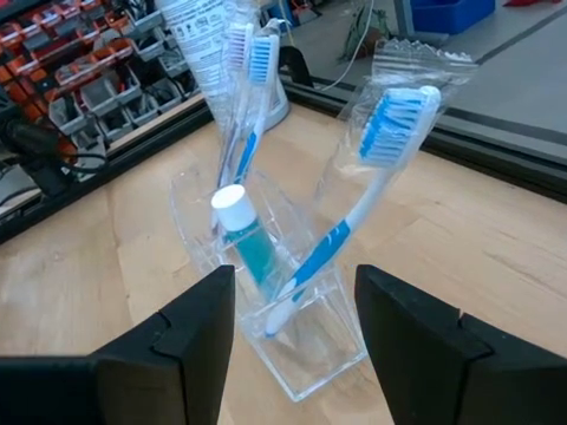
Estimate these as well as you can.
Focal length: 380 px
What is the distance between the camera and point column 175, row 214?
16.7 inches

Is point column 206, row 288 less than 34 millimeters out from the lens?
no

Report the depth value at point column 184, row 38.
17.5 inches

